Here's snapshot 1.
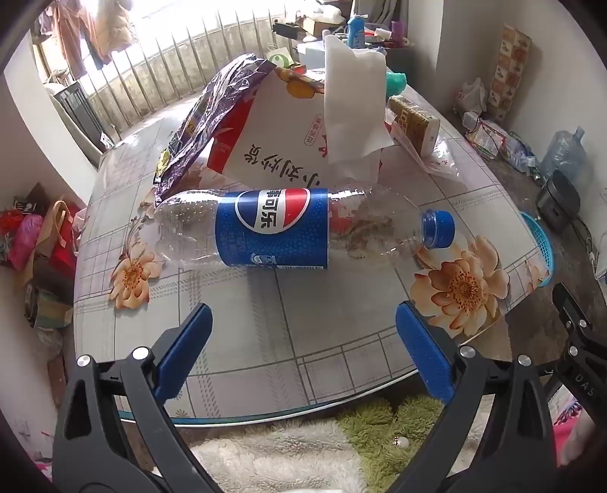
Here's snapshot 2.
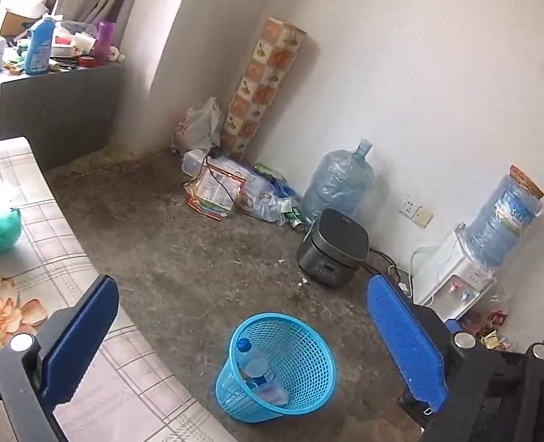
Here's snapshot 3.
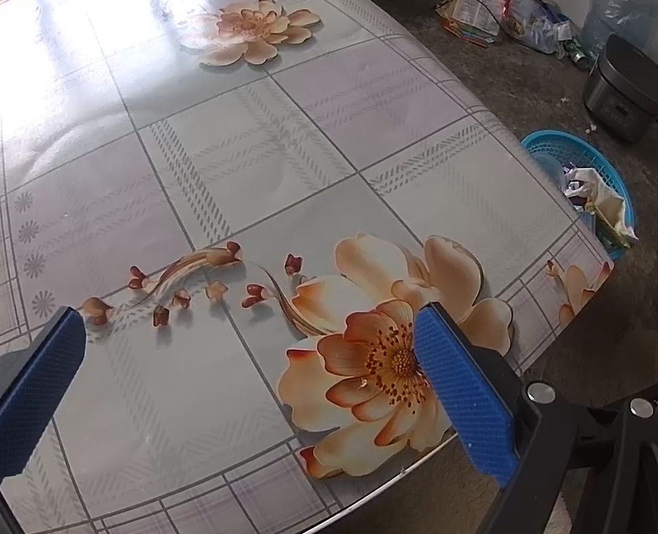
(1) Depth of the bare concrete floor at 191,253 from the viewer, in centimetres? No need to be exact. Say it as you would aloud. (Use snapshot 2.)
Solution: one hundred five centimetres
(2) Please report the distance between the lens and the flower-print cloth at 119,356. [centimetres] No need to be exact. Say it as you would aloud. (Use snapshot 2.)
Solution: twenty-four centimetres
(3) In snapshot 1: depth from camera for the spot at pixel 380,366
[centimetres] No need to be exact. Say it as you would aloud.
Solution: fifteen centimetres
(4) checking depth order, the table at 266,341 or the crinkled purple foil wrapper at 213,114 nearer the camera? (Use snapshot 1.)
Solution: the table
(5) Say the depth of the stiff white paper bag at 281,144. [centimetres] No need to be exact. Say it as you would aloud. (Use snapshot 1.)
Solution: twenty-one centimetres
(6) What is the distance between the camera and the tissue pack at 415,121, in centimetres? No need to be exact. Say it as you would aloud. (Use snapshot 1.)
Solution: twenty-three centimetres
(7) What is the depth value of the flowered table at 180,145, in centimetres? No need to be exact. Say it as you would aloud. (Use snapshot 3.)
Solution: twenty-two centimetres
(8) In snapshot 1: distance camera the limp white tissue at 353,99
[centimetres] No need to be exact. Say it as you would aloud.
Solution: eighteen centimetres
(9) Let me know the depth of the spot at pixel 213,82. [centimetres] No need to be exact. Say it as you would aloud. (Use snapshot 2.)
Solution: one hundred forty-five centimetres
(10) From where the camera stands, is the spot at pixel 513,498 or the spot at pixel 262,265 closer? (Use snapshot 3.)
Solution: the spot at pixel 513,498
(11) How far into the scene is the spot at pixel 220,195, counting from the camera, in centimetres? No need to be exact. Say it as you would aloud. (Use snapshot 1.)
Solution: sixteen centimetres
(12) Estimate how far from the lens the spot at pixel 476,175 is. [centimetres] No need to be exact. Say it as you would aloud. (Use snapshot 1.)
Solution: twenty-four centimetres
